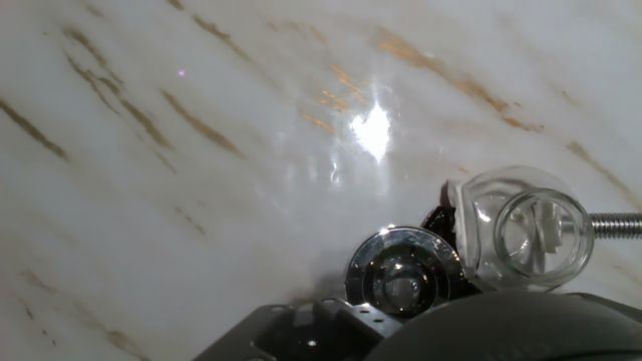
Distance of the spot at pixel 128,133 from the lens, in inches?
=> That's 13.0 in.
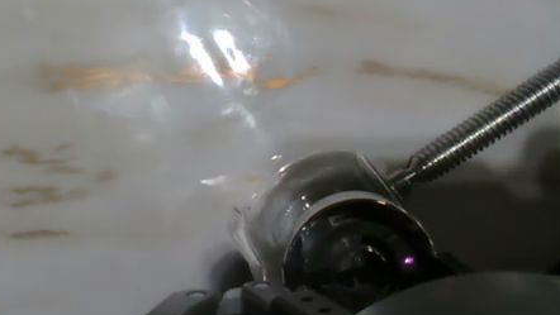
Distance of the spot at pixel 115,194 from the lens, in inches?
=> That's 10.7 in.
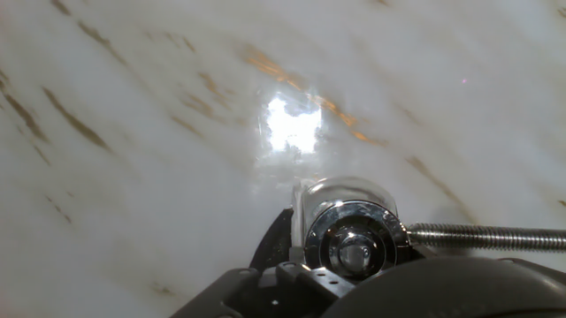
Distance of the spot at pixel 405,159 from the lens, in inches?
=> That's 11.9 in.
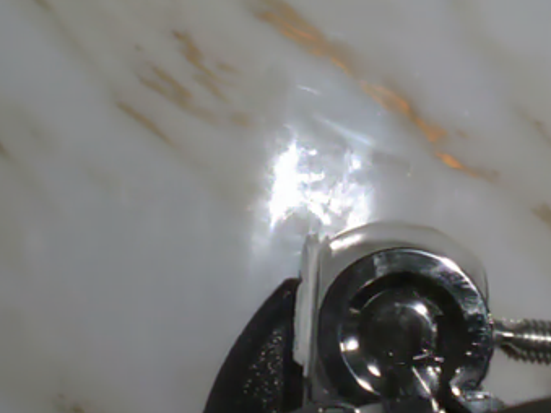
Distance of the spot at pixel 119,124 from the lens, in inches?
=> That's 12.7 in.
